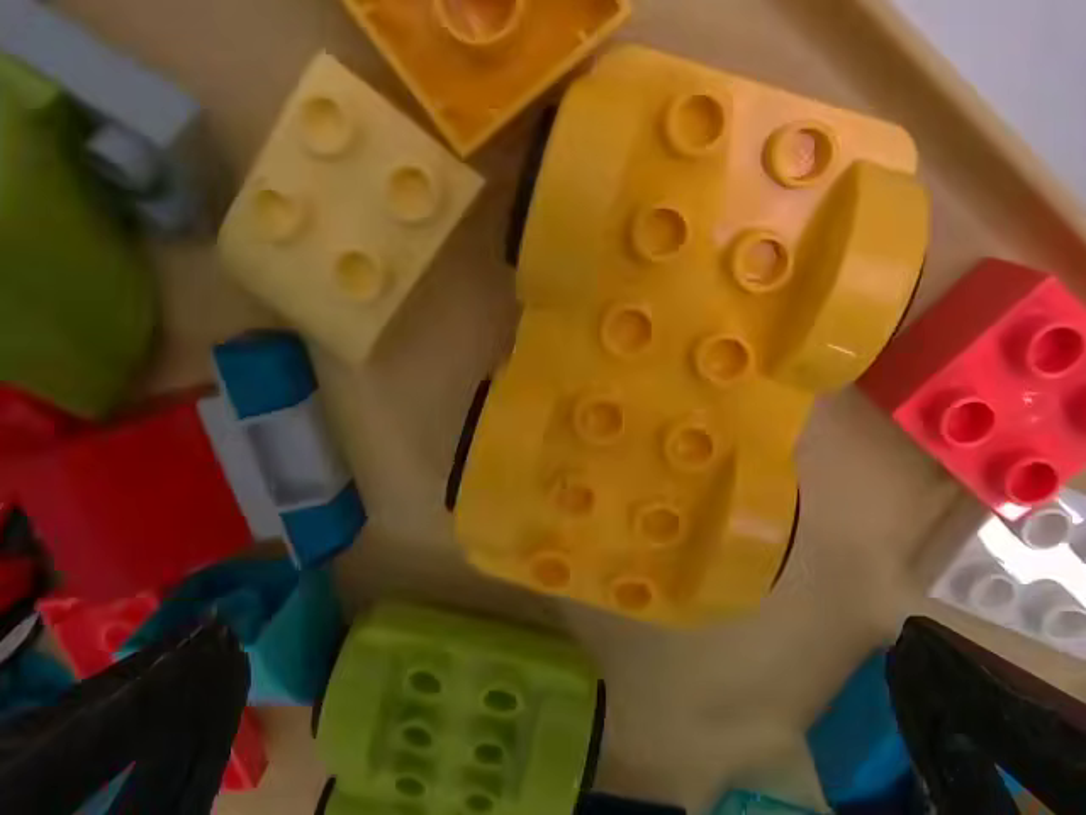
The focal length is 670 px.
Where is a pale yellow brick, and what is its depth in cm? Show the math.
Location: (348, 204)
Edge pixels: (258, 155), (428, 271)
Apparent span = sqrt((428 - 258)^2 + (271 - 155)^2) = 206 px
Physical span ≈ 3.3 cm
Distance from the camera = focal length * physical span / apparent span = 670 * 3.3 / 206 = 10.7 cm
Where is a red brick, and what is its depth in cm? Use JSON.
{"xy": [1002, 382], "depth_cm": 10.7}
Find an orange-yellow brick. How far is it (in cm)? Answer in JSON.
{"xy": [494, 58], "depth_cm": 9.6}
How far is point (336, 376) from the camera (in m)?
0.140
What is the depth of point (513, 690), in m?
0.136
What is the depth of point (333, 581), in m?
0.159
